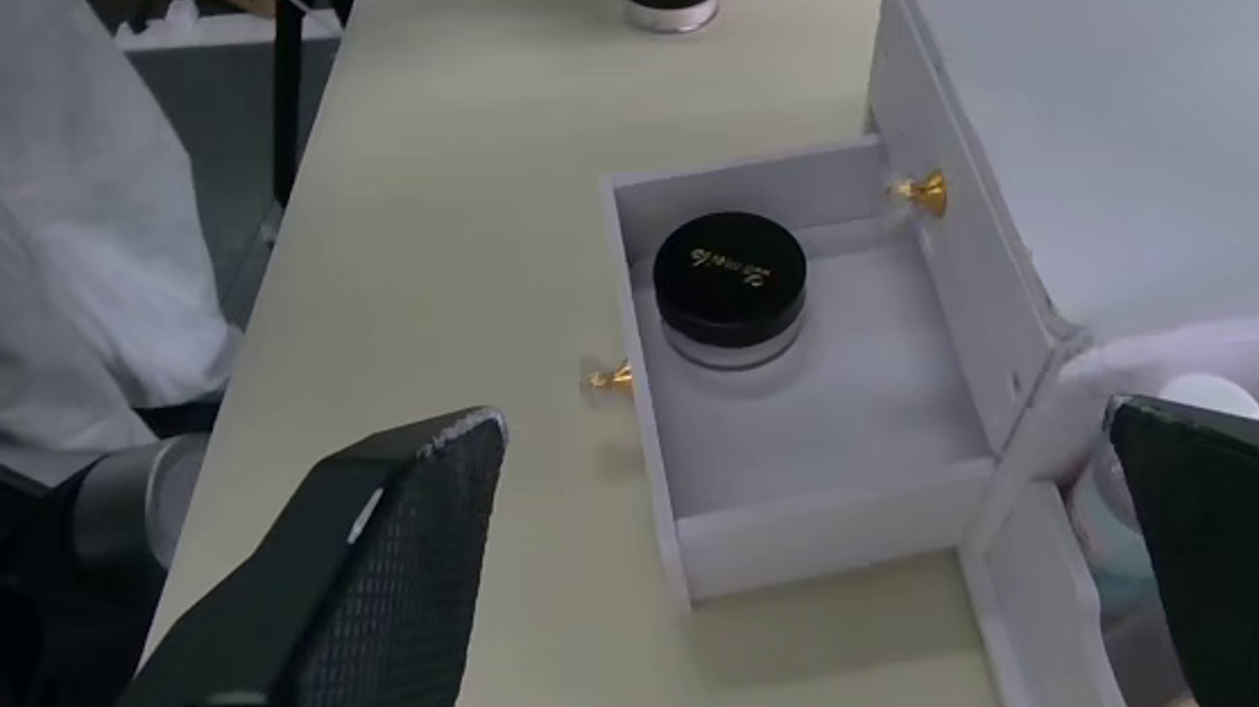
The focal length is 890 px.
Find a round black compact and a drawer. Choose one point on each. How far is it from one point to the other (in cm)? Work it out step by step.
Round black compact: pixel (728, 268), depth ≈ 29.4 cm
Drawer: pixel (838, 456), depth ≈ 29.1 cm
Gap in the image plane ≈ 7.2 cm
Depth gap = 29.4 − 29.1 = 0.3 cm
Distance = √(gap in the image plane² + depth gap²) = √(7.2² + 0.3²) = 7.2 cm
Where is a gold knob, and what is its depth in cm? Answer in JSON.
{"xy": [922, 191], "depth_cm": 25.6}
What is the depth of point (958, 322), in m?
0.258
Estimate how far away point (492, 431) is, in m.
0.097
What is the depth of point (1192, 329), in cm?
19.3
